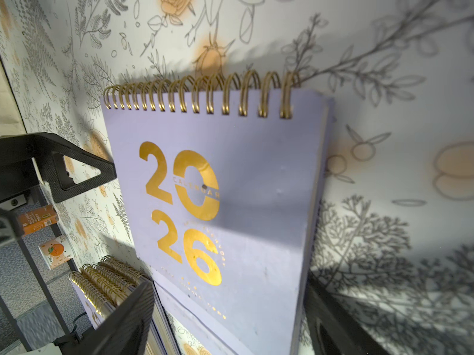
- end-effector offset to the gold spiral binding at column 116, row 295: left 124 millimetres, down 118 millimetres, forward 80 millimetres
